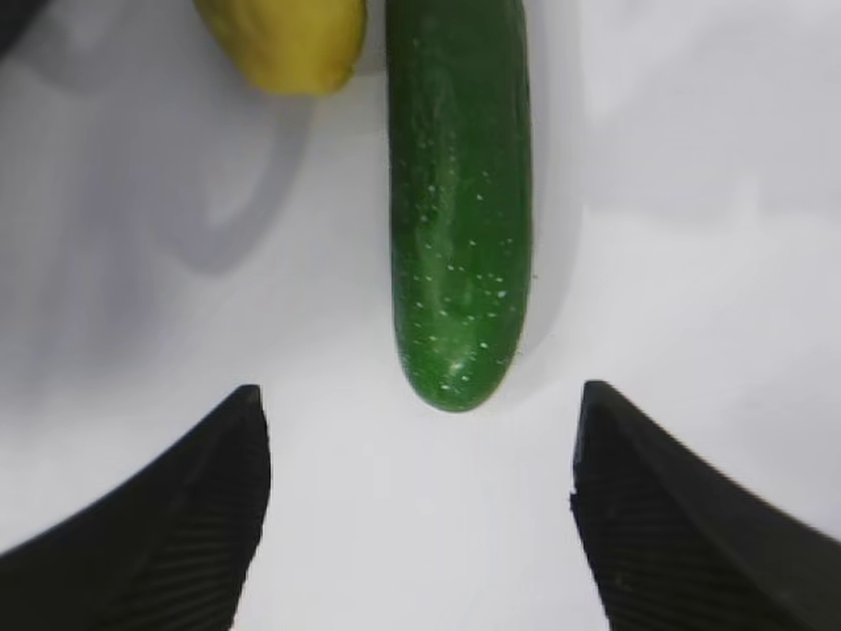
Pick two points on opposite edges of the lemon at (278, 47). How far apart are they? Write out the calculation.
Actual size ~ 4.2 cm
Edge pixels: (222, 47), (362, 47)
Size in pixels = 362 - 222 = 140 px
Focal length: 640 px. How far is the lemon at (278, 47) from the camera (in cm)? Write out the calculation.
Distance = focal length * actual size / size in pixels = 640 * 4.2 / 140 = 19.2 cm
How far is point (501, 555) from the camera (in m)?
0.24
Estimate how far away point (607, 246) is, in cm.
22.1
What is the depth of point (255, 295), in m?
0.23
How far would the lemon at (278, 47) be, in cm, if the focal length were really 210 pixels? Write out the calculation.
Distance = focal length * actual size / size in pixels = 210 * 4.2 / 140 = 6.3 cm
